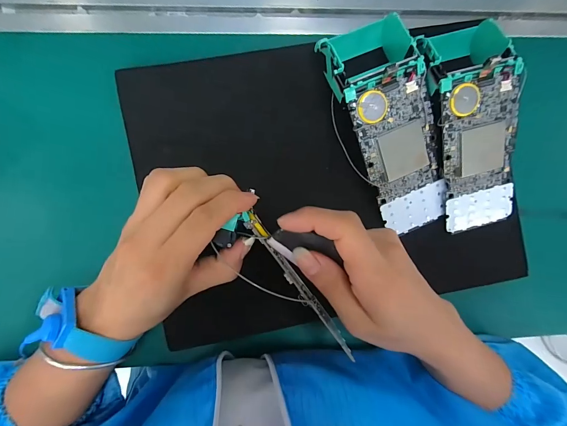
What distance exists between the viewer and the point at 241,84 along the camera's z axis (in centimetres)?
26.2

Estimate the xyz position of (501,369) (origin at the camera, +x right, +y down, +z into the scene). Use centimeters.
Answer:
(17.0, 12.2, 23.4)

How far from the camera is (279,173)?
0.897ft

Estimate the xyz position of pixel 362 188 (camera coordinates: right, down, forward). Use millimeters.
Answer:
(69, -21, 264)

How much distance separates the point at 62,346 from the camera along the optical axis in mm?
199

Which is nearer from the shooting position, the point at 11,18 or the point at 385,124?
the point at 385,124

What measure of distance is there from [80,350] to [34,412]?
0.06 m

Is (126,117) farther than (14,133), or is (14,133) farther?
(14,133)

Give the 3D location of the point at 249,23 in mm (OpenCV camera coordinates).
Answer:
(-32, -181, 287)

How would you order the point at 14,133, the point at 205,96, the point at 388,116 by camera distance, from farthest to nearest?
the point at 14,133 → the point at 205,96 → the point at 388,116

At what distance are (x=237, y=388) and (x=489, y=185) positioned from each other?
26.6 centimetres

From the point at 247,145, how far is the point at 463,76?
0.590ft

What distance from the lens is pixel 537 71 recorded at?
1.669 feet

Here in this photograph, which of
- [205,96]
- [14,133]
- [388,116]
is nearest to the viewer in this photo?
[388,116]

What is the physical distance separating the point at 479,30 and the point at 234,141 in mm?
232

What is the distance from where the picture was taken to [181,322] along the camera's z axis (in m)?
0.31

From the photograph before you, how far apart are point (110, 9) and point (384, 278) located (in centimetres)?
33.0

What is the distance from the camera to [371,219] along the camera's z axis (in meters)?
0.27

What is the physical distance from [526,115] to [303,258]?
1.862 ft

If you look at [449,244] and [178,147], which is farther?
[449,244]

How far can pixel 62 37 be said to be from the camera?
0.30 meters

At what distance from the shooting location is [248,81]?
0.26 meters

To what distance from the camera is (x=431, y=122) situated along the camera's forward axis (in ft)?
0.82
